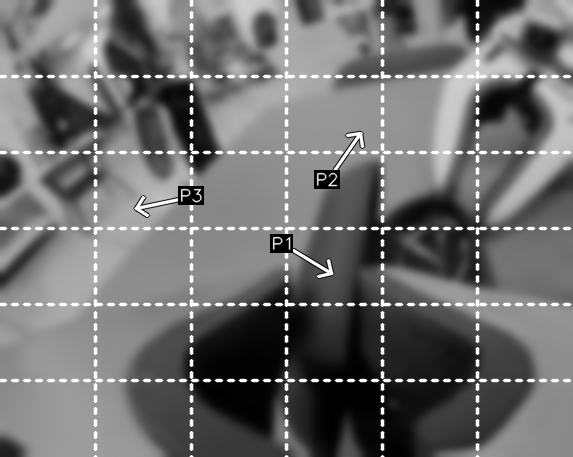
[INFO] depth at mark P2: 37 centimeters
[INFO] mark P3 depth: 244 centimeters
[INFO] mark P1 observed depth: 12 centimeters
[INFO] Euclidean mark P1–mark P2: 31 centimeters
